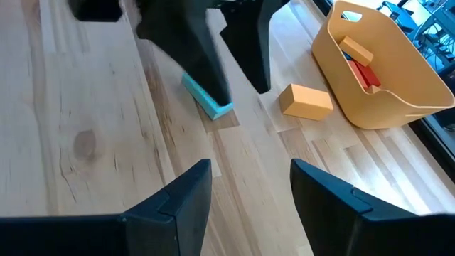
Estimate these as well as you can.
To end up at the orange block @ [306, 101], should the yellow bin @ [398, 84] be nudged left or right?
Left.
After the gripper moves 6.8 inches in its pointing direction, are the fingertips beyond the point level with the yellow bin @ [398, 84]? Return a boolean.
False
